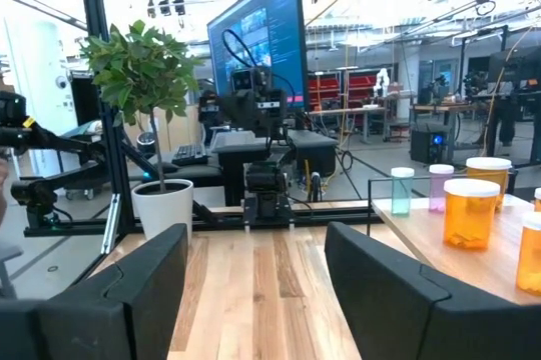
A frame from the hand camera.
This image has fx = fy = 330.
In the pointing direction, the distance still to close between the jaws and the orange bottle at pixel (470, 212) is 0.19 meters.
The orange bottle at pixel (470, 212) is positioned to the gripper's right.
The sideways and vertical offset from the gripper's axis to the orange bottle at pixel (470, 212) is 0.23 meters right and 0.08 meters down.
